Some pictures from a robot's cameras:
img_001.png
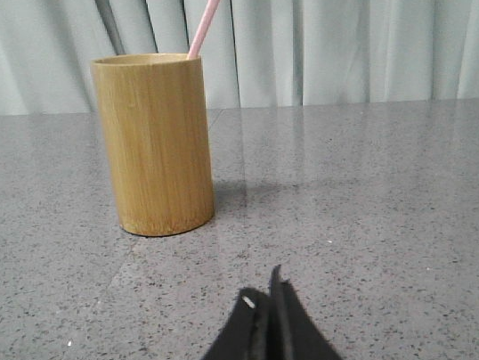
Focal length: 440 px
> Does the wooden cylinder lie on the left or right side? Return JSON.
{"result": "left"}
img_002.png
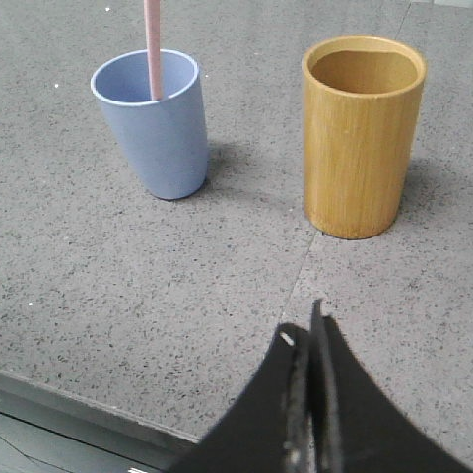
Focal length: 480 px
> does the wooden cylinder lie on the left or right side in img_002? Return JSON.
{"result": "right"}
